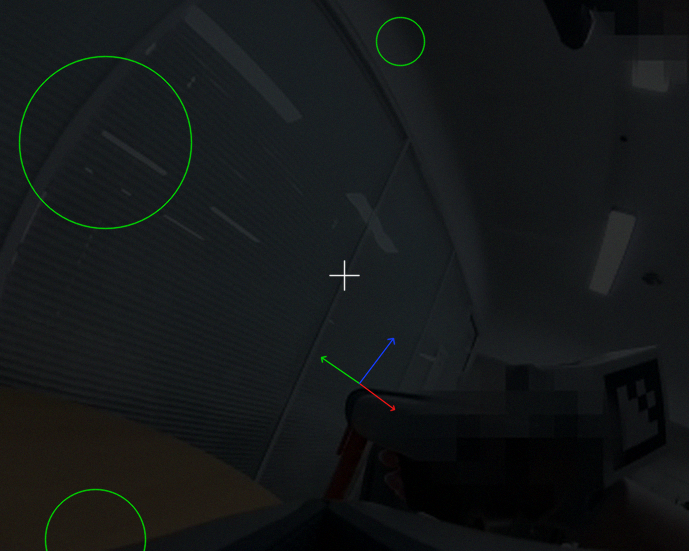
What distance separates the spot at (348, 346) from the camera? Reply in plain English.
Close to 152 centimeters.

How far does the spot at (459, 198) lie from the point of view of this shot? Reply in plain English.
I'd estimate 233 centimeters.

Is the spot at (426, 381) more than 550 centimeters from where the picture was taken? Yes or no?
no

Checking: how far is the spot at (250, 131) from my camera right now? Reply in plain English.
Its depth is about 97 centimeters.

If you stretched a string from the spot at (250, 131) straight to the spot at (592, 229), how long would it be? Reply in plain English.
About 331 centimeters.

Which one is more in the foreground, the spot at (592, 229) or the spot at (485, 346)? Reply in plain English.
the spot at (592, 229)

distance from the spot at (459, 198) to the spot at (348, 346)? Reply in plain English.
Estimated: 156 centimeters.

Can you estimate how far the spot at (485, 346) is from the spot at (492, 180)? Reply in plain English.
roughly 208 centimeters

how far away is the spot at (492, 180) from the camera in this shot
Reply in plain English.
That's 288 centimeters.

